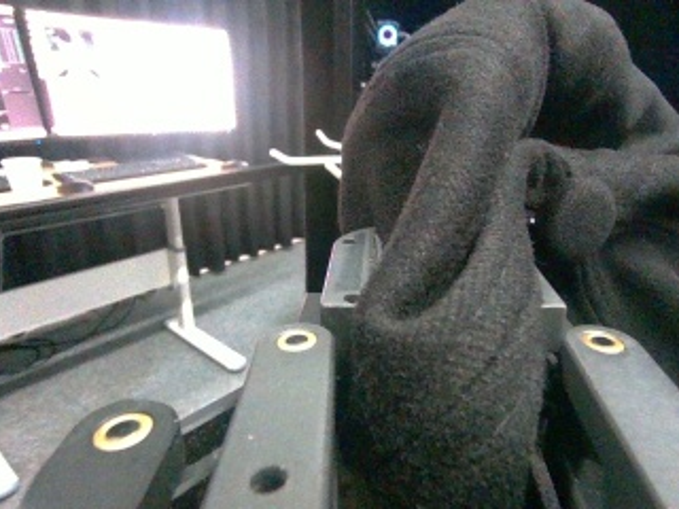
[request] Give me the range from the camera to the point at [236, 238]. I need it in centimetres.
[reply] 261.5cm
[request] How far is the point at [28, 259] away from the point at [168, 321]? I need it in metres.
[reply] 0.555m
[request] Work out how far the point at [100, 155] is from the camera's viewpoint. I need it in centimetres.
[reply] 170.7cm
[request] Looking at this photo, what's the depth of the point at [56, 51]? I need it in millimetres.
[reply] 1366mm
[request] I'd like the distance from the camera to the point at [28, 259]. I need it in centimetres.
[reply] 181.7cm
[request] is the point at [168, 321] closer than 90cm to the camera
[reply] no
